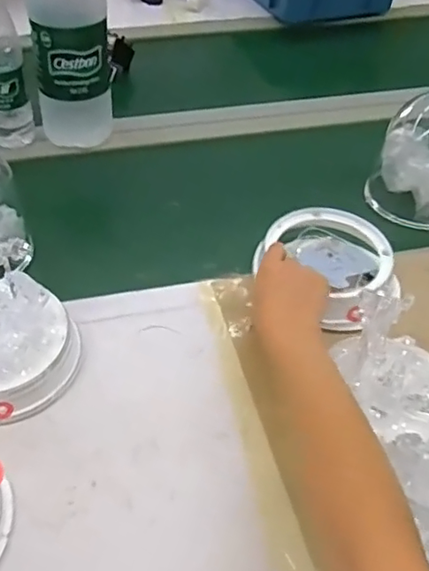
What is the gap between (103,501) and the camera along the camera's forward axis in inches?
18.42

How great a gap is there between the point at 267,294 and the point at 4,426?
0.28 meters

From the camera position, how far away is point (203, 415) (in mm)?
528

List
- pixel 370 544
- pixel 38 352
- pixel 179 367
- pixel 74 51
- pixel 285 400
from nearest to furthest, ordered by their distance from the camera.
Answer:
pixel 370 544
pixel 285 400
pixel 38 352
pixel 179 367
pixel 74 51

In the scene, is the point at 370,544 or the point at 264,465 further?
the point at 264,465

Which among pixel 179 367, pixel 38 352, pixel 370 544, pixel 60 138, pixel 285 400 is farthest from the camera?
pixel 60 138

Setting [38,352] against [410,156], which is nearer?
[38,352]

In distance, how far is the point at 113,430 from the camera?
0.51m

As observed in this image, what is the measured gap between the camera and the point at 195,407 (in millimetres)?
535

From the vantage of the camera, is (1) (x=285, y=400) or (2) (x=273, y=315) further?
(2) (x=273, y=315)

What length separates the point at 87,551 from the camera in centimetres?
44.8

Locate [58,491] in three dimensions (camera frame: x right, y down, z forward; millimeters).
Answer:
(-134, 177, 466)

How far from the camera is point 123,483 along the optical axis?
47.9 centimetres

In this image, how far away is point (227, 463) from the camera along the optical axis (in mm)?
500

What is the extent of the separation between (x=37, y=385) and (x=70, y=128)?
1.466 feet

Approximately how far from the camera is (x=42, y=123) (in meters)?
0.81

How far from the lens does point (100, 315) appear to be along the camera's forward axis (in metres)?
0.60

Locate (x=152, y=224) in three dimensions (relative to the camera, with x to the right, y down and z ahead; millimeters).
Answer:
(-93, -89, 829)

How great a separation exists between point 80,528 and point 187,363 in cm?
19.0

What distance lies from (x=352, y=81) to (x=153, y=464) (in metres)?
1.39

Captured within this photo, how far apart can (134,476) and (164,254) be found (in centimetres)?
41.9

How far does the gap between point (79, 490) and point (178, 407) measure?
0.392 ft

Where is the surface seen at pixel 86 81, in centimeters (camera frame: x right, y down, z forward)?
(-17.2, -27.1, 74.0)
